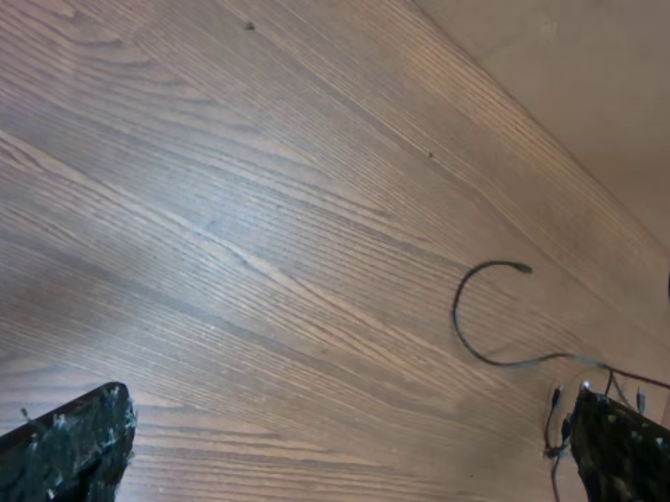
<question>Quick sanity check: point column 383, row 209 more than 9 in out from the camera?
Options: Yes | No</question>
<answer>Yes</answer>
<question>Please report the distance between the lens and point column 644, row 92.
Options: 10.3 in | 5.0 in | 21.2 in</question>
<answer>21.2 in</answer>
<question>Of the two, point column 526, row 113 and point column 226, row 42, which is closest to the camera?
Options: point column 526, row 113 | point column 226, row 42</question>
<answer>point column 226, row 42</answer>
